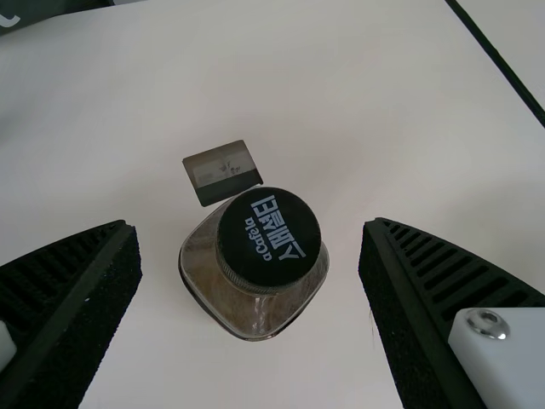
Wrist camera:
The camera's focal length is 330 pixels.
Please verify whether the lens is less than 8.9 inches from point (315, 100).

no

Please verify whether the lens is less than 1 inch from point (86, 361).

no

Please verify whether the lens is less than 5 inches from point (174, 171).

no

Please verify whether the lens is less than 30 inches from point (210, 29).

yes

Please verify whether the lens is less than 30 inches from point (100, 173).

yes

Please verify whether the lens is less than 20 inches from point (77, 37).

yes

